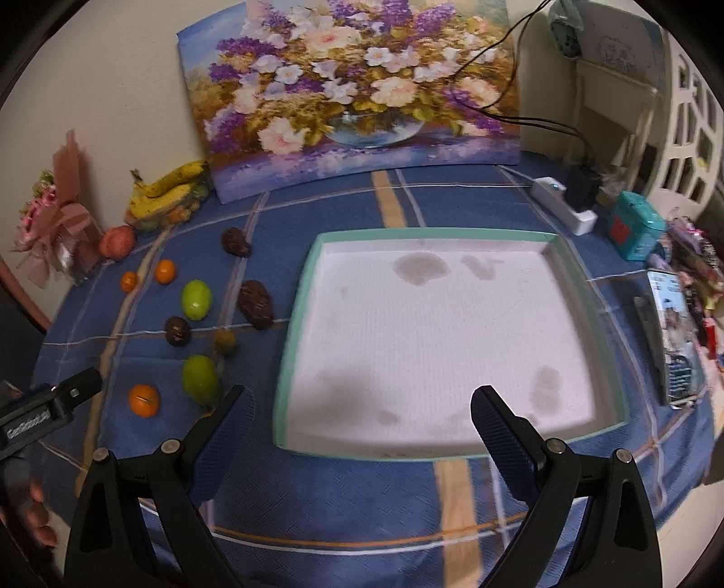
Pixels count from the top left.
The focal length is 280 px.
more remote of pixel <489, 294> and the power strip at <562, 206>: the power strip at <562, 206>
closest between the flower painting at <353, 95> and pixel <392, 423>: pixel <392, 423>
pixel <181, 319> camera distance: 270 mm
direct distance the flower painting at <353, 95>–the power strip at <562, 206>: 372 mm
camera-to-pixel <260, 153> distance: 409 mm
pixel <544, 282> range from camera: 263 mm
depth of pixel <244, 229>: 389 mm
